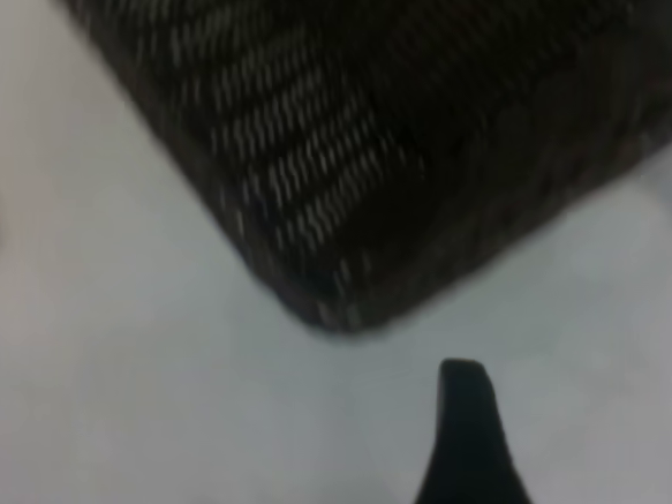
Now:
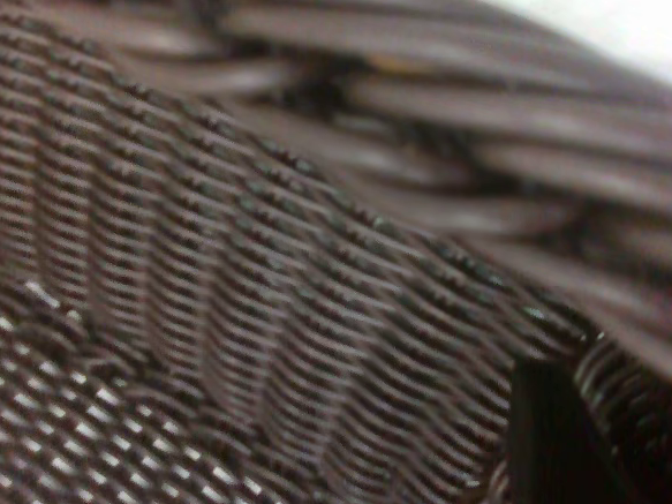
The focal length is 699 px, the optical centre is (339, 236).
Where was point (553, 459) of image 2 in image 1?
on the gripper
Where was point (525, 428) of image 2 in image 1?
on the gripper
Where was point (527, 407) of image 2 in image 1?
on the gripper
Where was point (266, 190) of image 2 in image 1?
out of view
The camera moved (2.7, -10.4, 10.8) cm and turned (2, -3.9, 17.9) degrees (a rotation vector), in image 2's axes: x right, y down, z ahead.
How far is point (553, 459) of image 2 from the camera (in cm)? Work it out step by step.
Match in image 1: it moves with the camera, so can't triangulate
Estimated depth: about 9.2 cm
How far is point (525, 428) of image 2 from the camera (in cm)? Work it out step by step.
Match in image 1: it moves with the camera, so can't triangulate
Estimated depth: about 10.2 cm
